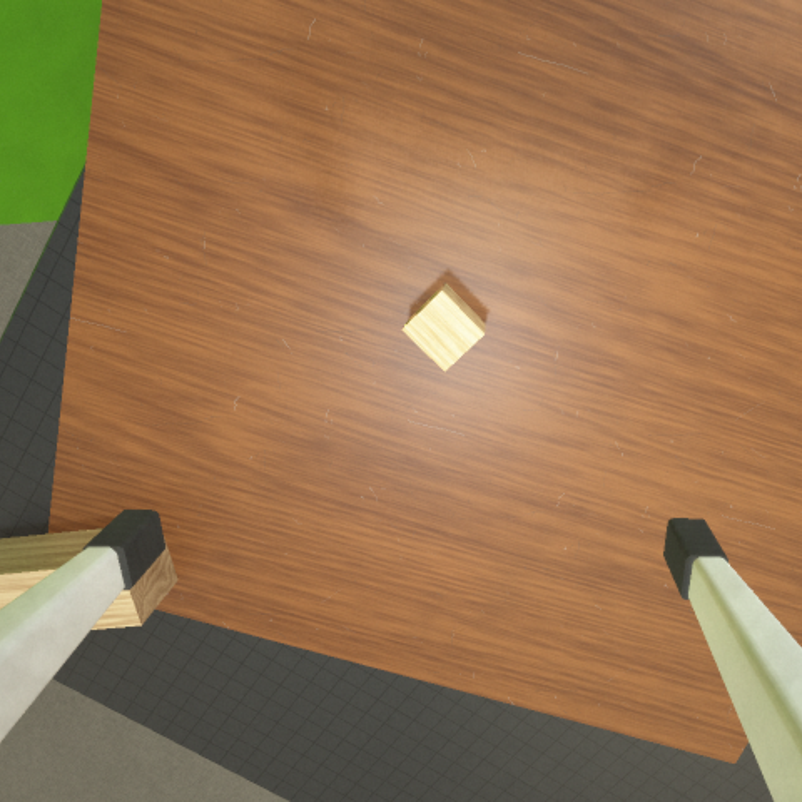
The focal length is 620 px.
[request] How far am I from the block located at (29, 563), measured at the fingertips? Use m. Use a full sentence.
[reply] The block located at (29, 563) is located 0.30 m from the end effector's fingertips.
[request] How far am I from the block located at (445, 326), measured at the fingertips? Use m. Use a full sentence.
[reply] The block located at (445, 326) is located 0.17 m from the end effector's fingertips.
